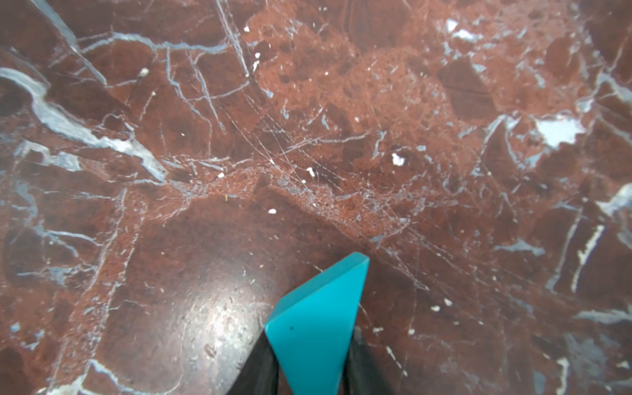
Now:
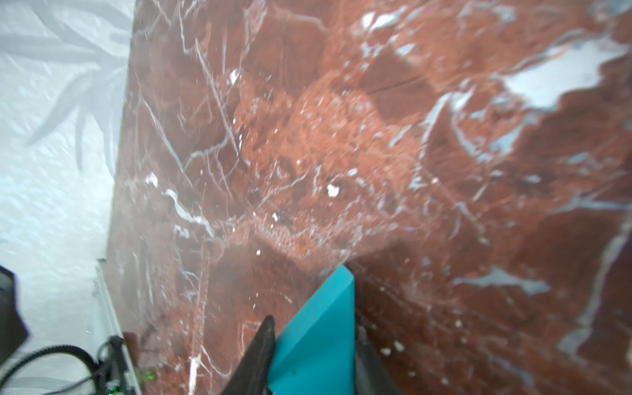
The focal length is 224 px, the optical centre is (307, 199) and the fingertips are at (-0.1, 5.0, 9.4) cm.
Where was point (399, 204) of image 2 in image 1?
[461, 186]
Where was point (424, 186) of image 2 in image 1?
[481, 176]
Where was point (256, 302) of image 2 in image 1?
[259, 277]
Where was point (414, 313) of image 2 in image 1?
[464, 273]
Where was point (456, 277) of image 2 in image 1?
[496, 245]
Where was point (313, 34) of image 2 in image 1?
[394, 1]
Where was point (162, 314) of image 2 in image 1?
out of view
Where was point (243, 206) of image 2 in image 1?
[250, 147]
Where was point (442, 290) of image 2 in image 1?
[486, 254]
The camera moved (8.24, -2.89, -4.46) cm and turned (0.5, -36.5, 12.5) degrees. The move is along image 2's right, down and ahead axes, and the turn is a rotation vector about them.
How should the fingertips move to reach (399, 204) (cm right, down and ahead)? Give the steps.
Match in image 1: (461, 186)
Lens distortion: small
Without the rotation = (461, 186) rotated by (-0.5, 36.5, -12.5) degrees = (926, 57)
Disparity in x = 926 - 399 = 527 px
Pixels from centre = 926 - 307 = 619 px
Depth = (focal length * move right - pixels from centre * move ahead) / disparity = (224 * 8.24 - 619 * (-4.46)) / 527 = (1845.76 - (-2760.74)) / 527 = 4606.5 / 527 = 8.7 cm
Right of the camera = (x - centre x) * depth / focal length = (399 - 307) * 8.7 / 224 = 3.6 cm
Down from the camera = (y - centre y) * depth / focal length = (204 - 199) * 8.7 / 224 = 0.2 cm
From the fingertips = (right, down, depth) - fingertips = (3.6, 0.2, 8.7) - (-0.1, 5.0, 9.4) = (3.7, -4.8, -0.7) cm
Is that point where the fingertips would close? no
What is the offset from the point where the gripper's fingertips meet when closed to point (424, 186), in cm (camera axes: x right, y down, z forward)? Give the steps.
Match in image 1: (481, 176)
Lens distortion: small
Without the rotation = (481, 176) rotated by (-0.5, 36.5, -12.5) degrees = (1051, -2)
Disparity in x = 1051 - 424 = 627 px
Pixels from centre = 1051 - 307 = 744 px
Depth = (focal length * move right - pixels from centre * move ahead) / disparity = (224 * 8.24 - 744 * (-4.46)) / 627 = (1845.76 - (-3318.24)) / 627 = 5164 / 627 = 8.2 cm
Right of the camera = (x - centre x) * depth / focal length = (424 - 307) * 8.2 / 224 = 4.3 cm
Down from the camera = (y - centre y) * depth / focal length = (186 - 199) * 8.2 / 224 = -0.5 cm
From the fingertips = (right, down, depth) - fingertips = (4.3, -0.5, 8.2) - (-0.1, 5.0, 9.4) = (4.4, -5.5, -1.2) cm
Is that point where the fingertips would close? no
